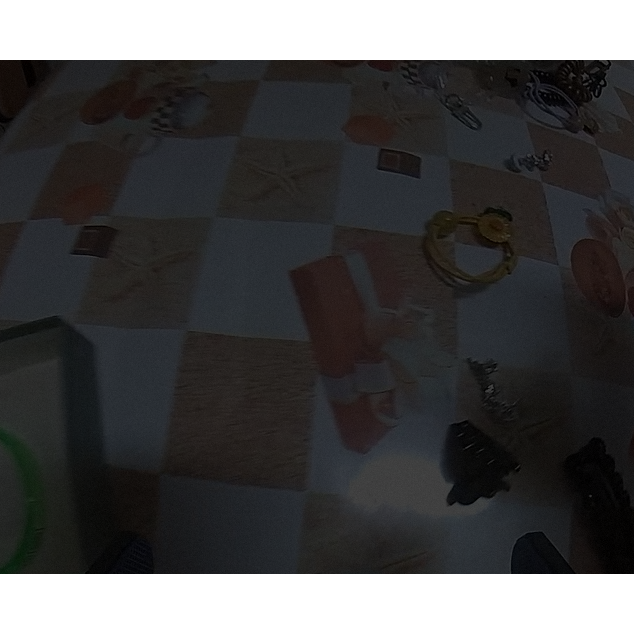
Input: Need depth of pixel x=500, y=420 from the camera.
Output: Roughly 0.184 m.
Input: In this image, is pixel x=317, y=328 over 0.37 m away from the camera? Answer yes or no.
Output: no
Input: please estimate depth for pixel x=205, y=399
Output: Looks like 0.185 m.
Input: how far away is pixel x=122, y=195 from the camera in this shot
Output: Around 0.232 m.
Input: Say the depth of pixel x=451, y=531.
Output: 0.163 m.
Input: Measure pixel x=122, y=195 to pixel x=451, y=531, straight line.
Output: The distance is about 0.248 m.
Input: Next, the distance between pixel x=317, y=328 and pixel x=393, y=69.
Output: About 0.224 m, straight-line.
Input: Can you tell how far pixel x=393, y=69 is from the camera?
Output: I'd say 0.291 m.
